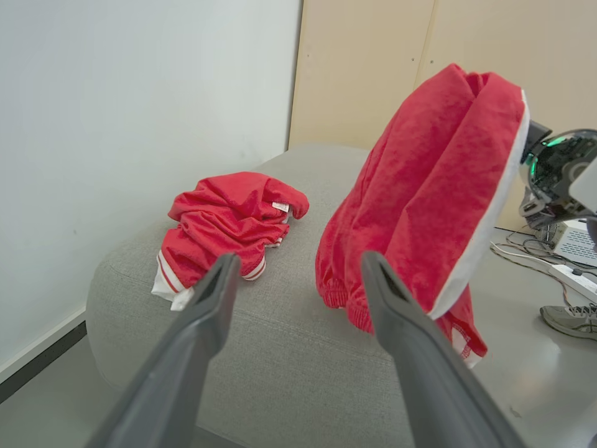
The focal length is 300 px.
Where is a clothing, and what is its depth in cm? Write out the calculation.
Position in the image: (233, 213)
Endpoints: (171, 300), (263, 174)
Size in pixels = √((263 - 171)² + (300 - 174)²) = 156 px
Physical size ≈ 22.2 cm
Depth = focal length · physical size / size in pixels = 300 · 22.2 / 156 = 42.7 cm
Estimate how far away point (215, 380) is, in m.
0.391
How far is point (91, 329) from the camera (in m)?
0.456
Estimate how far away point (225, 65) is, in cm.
94.7
